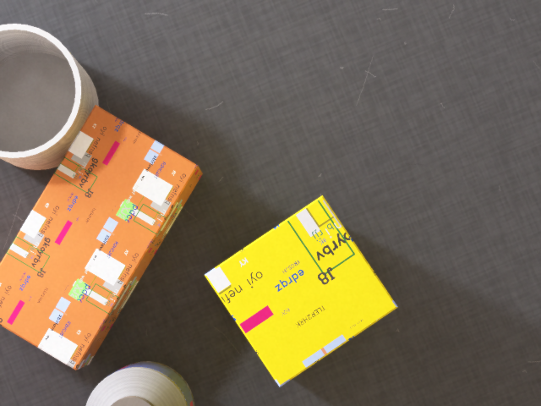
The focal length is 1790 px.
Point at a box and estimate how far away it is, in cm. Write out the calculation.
Position in the image: (91, 238)
Opposite edges: (28, 341), (149, 137)
Span in pixels = sqrt((149 - 28)^2 + (341 - 137)^2) = 237 px
Physical span ≈ 13.0 cm
Depth = focal length * physical span / span in pixels = 1790 * 13.0 / 237 = 98.2 cm
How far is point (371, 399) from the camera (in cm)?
105.7
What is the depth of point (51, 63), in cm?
106.2
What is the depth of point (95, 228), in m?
0.987
